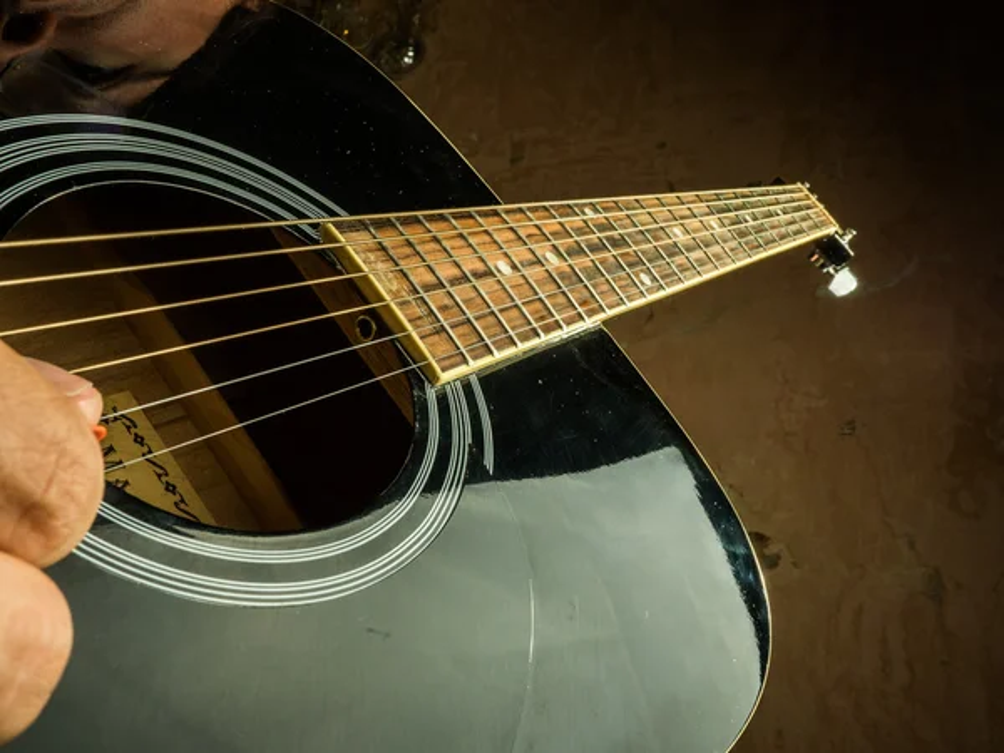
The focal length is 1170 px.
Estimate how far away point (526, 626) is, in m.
0.41
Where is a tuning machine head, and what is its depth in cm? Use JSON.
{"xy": [835, 261], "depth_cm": 73.0}
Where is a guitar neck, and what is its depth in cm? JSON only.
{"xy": [554, 265], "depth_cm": 49.9}
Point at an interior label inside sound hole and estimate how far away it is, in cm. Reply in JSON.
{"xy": [149, 471], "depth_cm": 45.2}
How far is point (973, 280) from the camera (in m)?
0.91
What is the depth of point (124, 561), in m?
0.34
